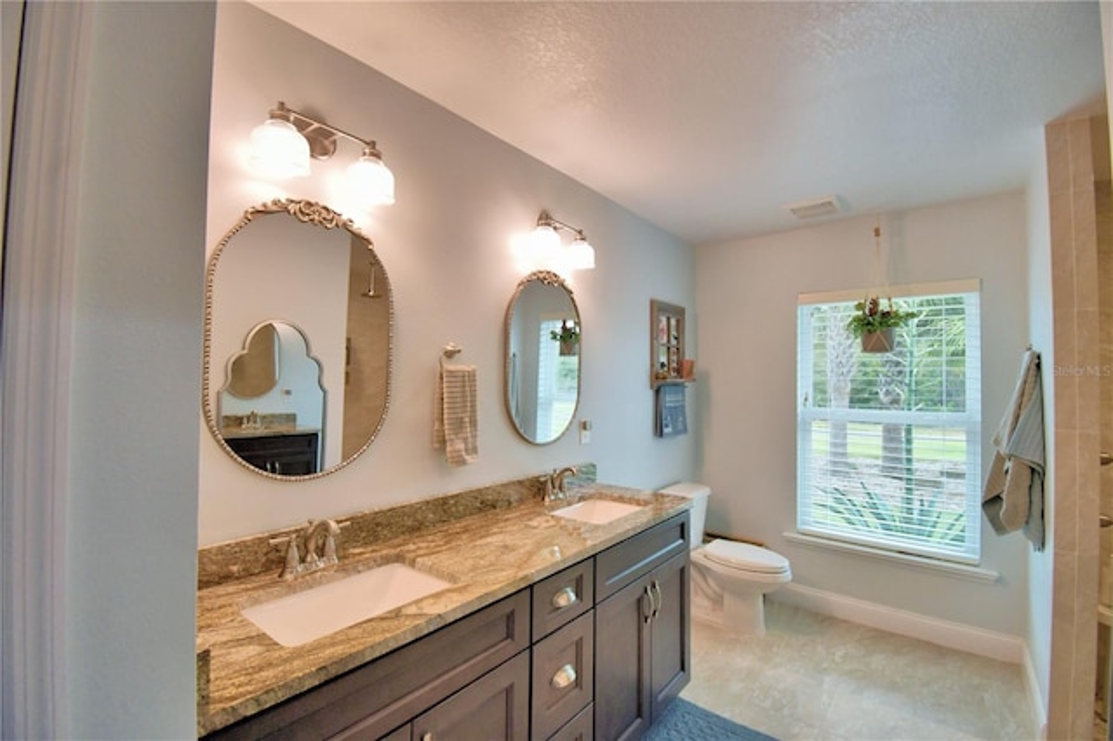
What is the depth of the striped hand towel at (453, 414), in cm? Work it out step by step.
Endpoints: (457, 364), (456, 465)
Actual span ≈ 37.5 cm
Span in the image = √((457 - 456)² + (465 - 364)²) = 101 px
Focal length ≈ 500 px
Depth = focal length · actual span / span in the image = 500 · 37.5 / 101 = 185.6 cm
